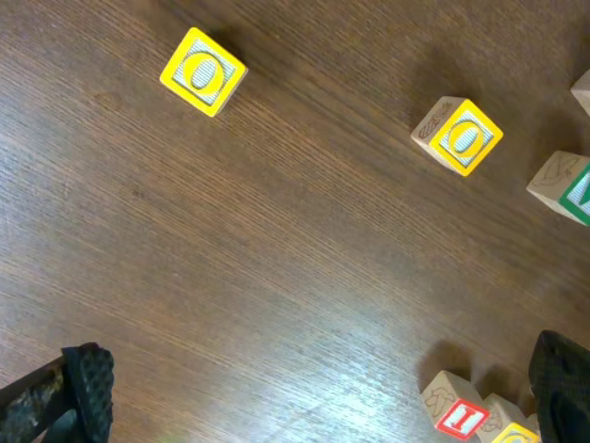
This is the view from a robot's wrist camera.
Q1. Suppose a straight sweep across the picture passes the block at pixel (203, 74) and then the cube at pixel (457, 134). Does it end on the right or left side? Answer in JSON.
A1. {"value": "right"}

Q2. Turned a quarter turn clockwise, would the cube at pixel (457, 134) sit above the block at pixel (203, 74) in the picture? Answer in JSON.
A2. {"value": "no"}

